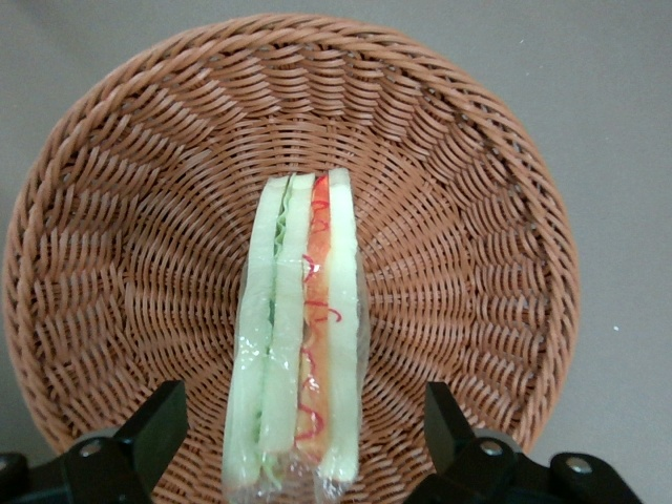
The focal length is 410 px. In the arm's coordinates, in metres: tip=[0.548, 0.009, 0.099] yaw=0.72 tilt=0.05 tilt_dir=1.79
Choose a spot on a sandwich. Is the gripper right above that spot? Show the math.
Sandwich: at (299, 336)
Where the gripper would land: (308, 387)
Gap right in the image: about -0.003 m
Gap up in the image: about 0.020 m
Image right, in the arm's axes = (cos(yaw), sin(yaw)) = (cos(0.72), sin(0.72)) = (0.752, 0.659)
Image up, in the arm's axes = (-sin(yaw), cos(yaw)) = (-0.659, 0.752)
Move = gap right * image right + gap up * image up = -0.003 * (0.752, 0.659) + 0.020 * (-0.659, 0.752) = (-0.015, 0.013) m
Goal = tip + move = (0.548, 0.009) + (-0.015, 0.013) = (0.533, 0.022) m
Length of the move = sqrt((-0.015)^2 + 0.013^2) = 0.01985 m
Lined up (within 0.02 m)? 0.01985 < 0.02, so yes
